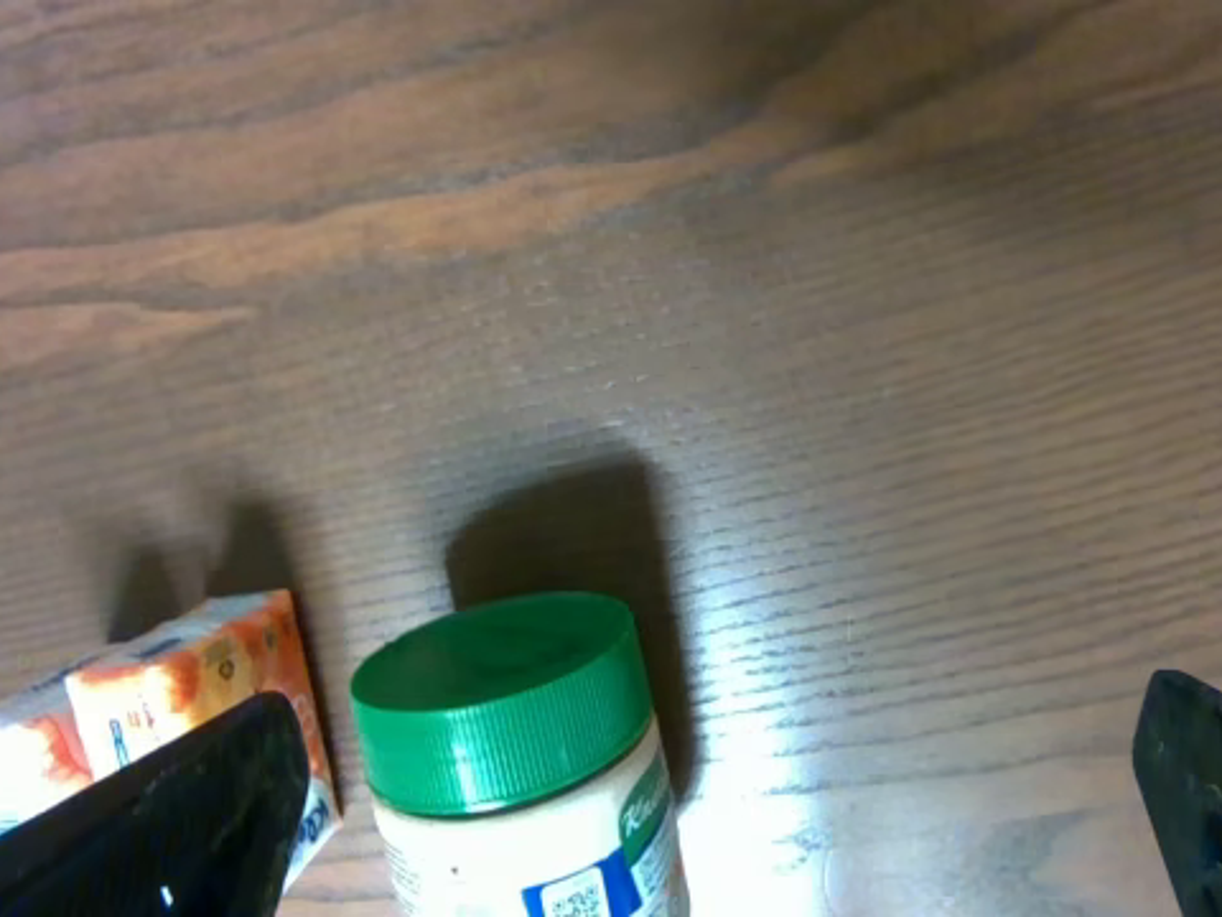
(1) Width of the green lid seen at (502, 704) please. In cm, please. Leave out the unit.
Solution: 5.9
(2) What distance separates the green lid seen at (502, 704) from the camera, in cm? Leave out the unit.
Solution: 16.2
